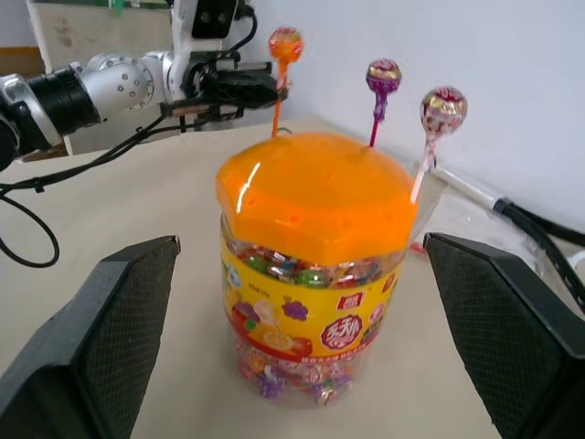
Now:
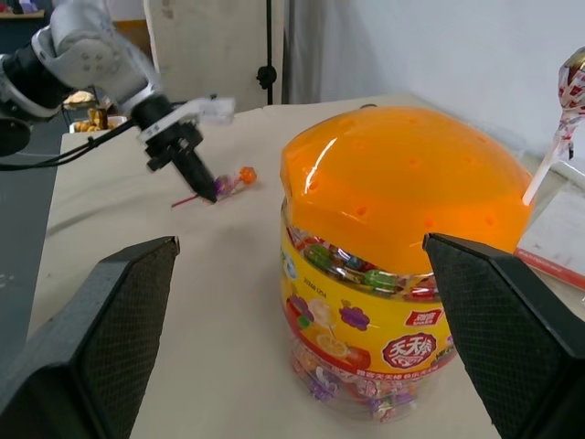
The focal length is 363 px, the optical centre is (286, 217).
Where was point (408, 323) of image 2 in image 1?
[339, 307]
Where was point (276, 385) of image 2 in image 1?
[228, 392]
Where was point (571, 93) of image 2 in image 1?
[427, 121]
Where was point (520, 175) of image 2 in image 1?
[407, 181]
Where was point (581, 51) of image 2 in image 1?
[432, 93]
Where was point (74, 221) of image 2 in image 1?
out of view
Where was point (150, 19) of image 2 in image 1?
[44, 46]
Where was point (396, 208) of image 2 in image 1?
[319, 213]
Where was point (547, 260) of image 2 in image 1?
hidden
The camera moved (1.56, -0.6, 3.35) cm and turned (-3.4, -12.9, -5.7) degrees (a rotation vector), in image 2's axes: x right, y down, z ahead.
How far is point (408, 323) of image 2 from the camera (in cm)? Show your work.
Match in image 1: (339, 307)
Lens distortion: small
With the camera's turn undone = (339, 307) rotated by (3.4, 12.9, 5.7) degrees = (417, 298)
Shift in y = 298 - 323 = -25 px
Pixels from centre = 298 - 217 = 81 px
Depth = (focal length * move down - pixels from centre * move ahead) / shift = (363 * (-0.6) - 81 * 3.35) / (-25) = (-217.8 - 271.35) / (-25) = -489.15 / (-25) = 19.6 cm
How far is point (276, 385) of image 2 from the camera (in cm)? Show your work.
Match in image 1: (228, 392)
Lens distortion: small
With the camera's turn undone = (228, 392) rotated by (3.4, 12.9, 5.7) degrees = (295, 361)
Shift in y = 361 - 385 = -24 px
Pixels from centre = 361 - 217 = 144 px
Depth = (focal length * move down - pixels from centre * move ahead) / shift = (363 * (-0.6) - 144 * 3.35) / (-24) = (-217.8 - 482.4) / (-24) = -700.2 / (-24) = 29.2 cm
